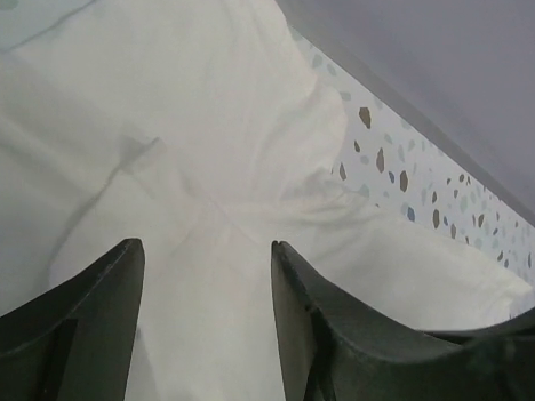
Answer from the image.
If I'm looking through this camera, how far away is the off-white cloth at column 25, row 167? [cm] Answer in JSON.
Answer: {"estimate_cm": 19.0}
Operator check: the off-white cloth at column 25, row 167 left or right of TCP? Answer in JSON.
Answer: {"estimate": "left"}
